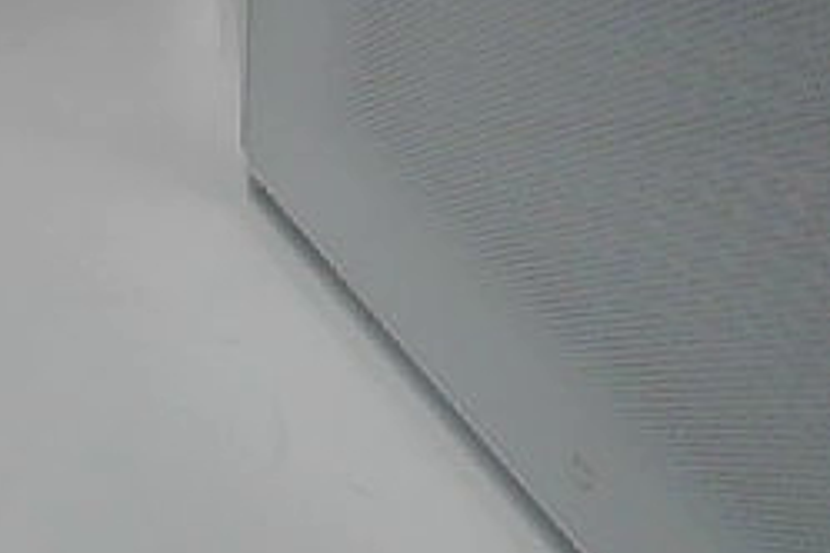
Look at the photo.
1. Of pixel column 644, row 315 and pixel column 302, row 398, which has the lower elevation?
Pixel column 302, row 398.
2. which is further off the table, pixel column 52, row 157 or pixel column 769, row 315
Pixel column 769, row 315.
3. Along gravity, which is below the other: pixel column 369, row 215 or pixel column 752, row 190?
Pixel column 369, row 215.
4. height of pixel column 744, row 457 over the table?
8.5 centimetres.
